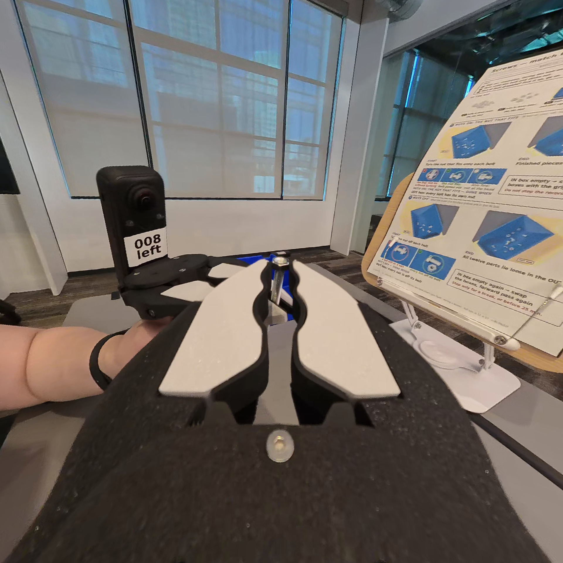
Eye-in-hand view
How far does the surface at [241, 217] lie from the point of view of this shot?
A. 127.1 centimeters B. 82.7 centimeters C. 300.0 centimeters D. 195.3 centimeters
C
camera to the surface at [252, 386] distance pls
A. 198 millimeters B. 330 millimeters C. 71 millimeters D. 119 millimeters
C
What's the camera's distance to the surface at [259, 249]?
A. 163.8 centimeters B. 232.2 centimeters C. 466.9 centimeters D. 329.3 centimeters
D
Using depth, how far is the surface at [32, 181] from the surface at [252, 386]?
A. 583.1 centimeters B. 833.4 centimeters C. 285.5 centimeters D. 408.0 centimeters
C
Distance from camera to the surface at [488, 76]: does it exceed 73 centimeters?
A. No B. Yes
A
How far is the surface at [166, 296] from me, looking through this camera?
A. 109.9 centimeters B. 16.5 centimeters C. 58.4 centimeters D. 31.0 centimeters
B
